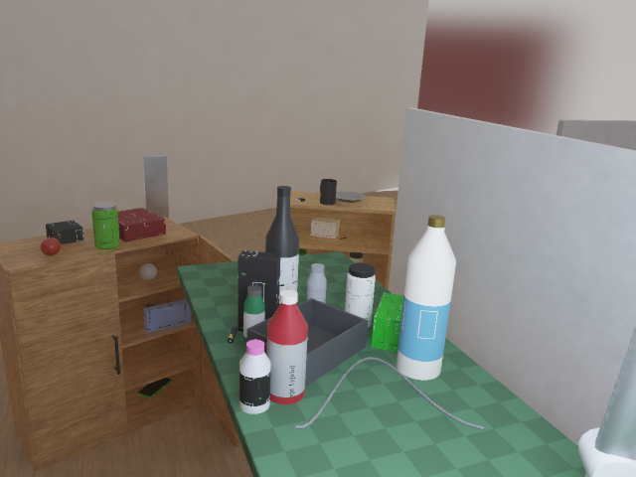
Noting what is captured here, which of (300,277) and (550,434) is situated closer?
(550,434)

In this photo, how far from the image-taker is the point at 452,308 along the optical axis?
1.483 metres

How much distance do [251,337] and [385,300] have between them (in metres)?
0.316

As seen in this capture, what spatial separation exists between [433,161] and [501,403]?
29.67 inches

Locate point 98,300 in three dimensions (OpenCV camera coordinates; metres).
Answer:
(-0.755, 0.214, 1.853)

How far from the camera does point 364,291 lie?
1.165 meters

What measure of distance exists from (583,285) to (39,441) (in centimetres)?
178.8

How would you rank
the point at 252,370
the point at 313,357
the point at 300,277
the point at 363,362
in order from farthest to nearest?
the point at 300,277
the point at 363,362
the point at 313,357
the point at 252,370

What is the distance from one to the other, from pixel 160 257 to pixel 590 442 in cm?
191.4

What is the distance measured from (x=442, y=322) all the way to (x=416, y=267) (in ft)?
0.391

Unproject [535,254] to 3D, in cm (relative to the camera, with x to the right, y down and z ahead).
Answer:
(47.8, 3.6, 118.3)

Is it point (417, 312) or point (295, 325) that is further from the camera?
point (417, 312)

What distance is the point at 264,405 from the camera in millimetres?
908

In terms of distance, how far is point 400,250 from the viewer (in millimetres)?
1722

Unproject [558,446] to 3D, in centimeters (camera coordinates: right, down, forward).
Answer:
(38.7, 33.5, 86.4)

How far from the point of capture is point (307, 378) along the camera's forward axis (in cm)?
98.3

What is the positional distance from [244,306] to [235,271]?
15.88 inches

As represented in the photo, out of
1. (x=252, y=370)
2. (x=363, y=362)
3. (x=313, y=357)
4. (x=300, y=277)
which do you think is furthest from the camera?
(x=300, y=277)

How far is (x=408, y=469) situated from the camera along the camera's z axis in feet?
2.618

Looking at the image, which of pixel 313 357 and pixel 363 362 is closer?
pixel 313 357

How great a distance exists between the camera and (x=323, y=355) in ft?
3.305

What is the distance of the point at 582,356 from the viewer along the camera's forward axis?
1.082m

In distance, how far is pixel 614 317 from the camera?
1007 millimetres
